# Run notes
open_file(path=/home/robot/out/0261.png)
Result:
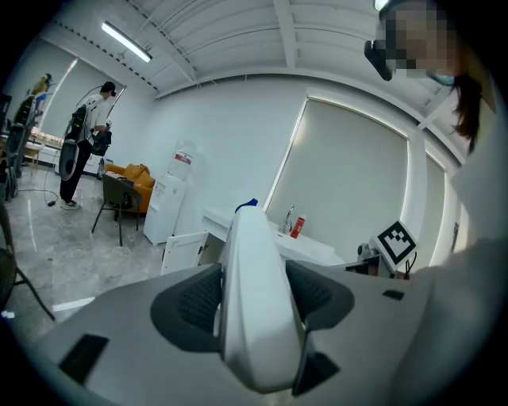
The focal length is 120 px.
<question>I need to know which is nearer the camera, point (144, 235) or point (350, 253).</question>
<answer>point (350, 253)</answer>
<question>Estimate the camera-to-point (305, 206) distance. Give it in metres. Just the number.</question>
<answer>1.188</answer>
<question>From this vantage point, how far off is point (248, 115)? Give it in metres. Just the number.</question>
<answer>1.338</answer>
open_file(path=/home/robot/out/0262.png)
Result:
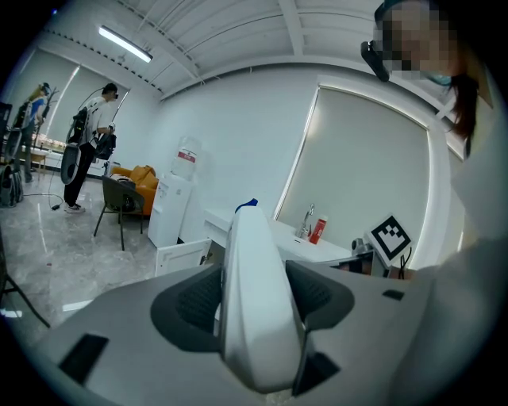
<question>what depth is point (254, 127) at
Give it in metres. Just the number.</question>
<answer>1.158</answer>
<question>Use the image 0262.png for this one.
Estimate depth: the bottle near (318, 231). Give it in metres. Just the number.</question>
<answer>0.773</answer>
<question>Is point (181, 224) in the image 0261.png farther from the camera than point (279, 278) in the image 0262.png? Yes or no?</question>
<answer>Yes.</answer>
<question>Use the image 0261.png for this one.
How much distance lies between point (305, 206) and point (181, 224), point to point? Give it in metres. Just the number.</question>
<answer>1.504</answer>
